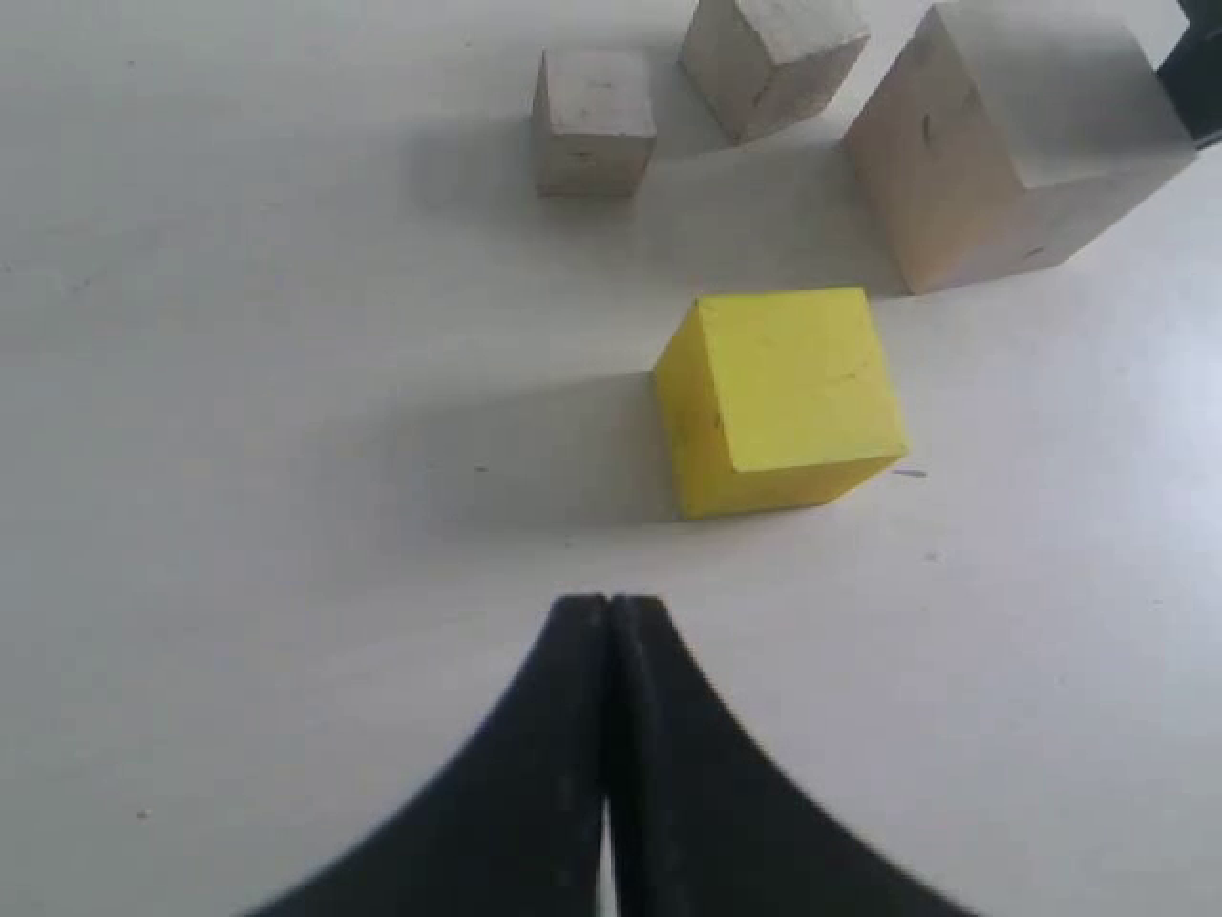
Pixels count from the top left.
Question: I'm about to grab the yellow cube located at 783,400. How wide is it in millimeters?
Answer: approx. 82 millimetres

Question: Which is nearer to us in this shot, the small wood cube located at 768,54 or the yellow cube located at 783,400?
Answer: the yellow cube

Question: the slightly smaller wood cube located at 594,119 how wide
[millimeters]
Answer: approx. 44 millimetres

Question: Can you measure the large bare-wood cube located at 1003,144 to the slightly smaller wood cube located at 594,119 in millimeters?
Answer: approx. 142 millimetres

